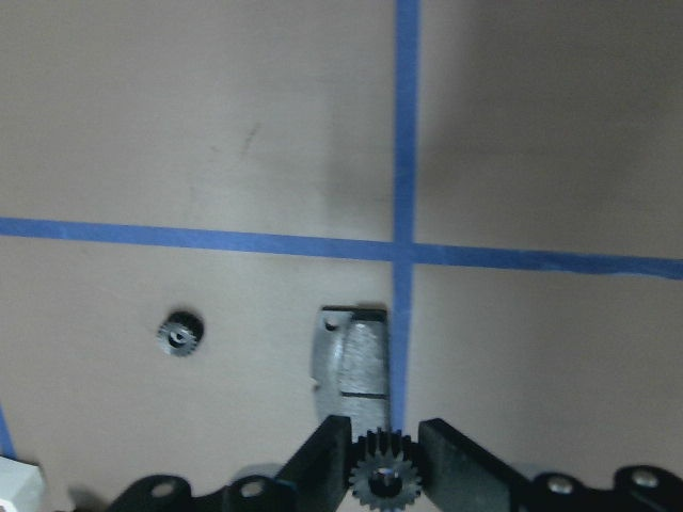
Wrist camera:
In this image, the depth of the small black toothed bearing gear at (383, 489) is roughly 10.9 cm.
The camera depth at the surface at (470, 466) is 11.6 cm.
The surface at (50, 184) has a depth from the camera of 24.2 cm.
As far as I can tell, the surface at (190, 241) is 24.5 cm from the camera.
The surface at (607, 352) is at a depth of 24.4 cm.
Looking through the camera, the surface at (305, 476) is about 11.1 cm away.
Measured in 3D, the distance from the small black toothed bearing gear at (383, 489) to the surface at (50, 184) is 22.0 cm.
